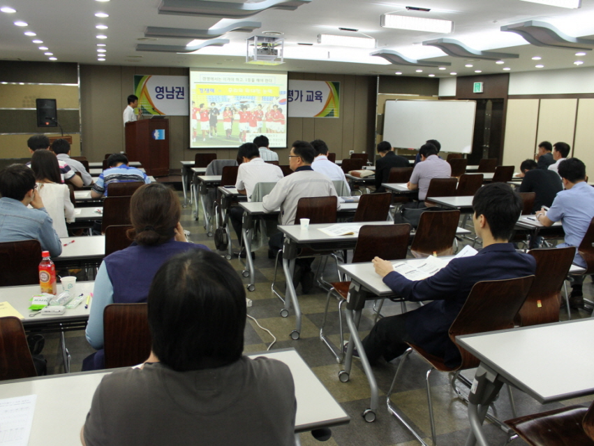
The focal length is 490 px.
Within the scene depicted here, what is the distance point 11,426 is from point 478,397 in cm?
170

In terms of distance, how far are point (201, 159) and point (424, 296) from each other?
7.60m

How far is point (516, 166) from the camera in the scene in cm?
1247

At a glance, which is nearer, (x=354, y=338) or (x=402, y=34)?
(x=354, y=338)

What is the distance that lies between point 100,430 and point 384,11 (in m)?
6.53

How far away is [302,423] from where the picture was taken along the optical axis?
5.00 ft

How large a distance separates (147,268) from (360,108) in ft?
44.2

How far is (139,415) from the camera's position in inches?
39.1

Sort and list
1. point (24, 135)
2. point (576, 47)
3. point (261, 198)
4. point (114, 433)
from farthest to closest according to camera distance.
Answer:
point (24, 135)
point (576, 47)
point (261, 198)
point (114, 433)

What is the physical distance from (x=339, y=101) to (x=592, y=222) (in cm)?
1109

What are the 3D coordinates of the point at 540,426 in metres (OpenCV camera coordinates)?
(0.95, 0.79, 1.92)

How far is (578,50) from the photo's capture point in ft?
25.8

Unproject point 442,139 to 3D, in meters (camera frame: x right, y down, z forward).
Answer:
(3.84, -2.20, 12.99)

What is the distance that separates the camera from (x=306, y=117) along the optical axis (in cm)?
1413

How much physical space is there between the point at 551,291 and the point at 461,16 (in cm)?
506

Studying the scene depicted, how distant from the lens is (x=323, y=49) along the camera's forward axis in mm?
10938

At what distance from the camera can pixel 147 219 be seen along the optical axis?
2.03m

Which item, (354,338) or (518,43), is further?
(518,43)

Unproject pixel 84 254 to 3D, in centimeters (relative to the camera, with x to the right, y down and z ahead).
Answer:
(-141, 21, 327)

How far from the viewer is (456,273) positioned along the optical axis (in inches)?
94.4

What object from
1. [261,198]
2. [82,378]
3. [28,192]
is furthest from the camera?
[261,198]

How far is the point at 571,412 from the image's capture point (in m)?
2.03

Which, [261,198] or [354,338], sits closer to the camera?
[354,338]
